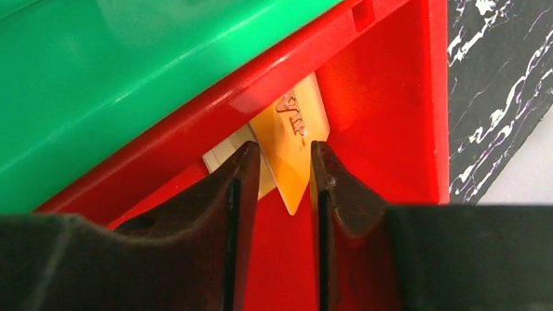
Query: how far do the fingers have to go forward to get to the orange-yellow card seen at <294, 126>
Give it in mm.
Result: 19 mm.
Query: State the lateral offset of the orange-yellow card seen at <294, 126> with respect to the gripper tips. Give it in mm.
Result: 4 mm to the right.
